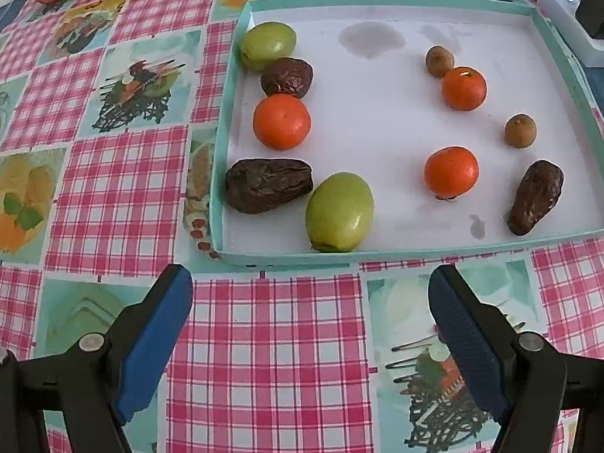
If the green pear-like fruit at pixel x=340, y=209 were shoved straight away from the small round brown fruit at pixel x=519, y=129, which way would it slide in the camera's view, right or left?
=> Left.
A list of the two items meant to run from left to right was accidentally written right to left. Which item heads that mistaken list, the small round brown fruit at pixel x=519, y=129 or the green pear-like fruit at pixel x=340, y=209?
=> The small round brown fruit.
